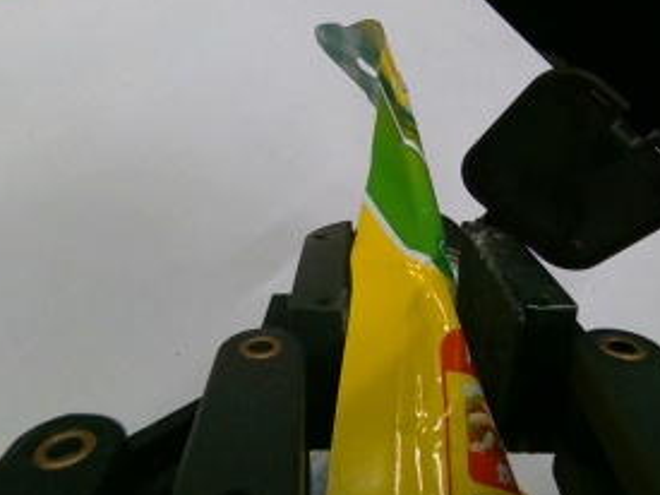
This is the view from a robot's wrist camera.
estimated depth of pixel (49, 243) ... 26.1 cm.
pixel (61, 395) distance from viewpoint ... 23.6 cm.
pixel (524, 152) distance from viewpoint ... 20.5 cm.
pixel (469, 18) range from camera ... 42.3 cm.
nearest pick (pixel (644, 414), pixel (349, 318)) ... Pixel (644, 414).
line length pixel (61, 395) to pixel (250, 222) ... 12.6 cm.
